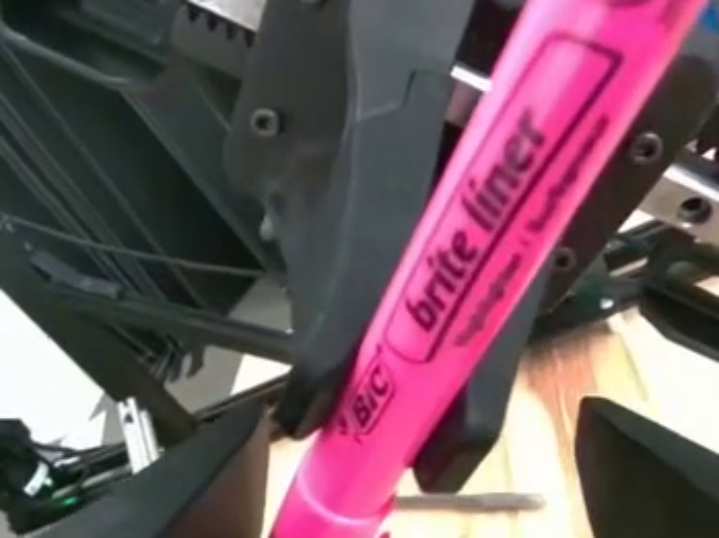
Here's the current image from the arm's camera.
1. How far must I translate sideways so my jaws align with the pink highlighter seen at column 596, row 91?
Right: 0.4in
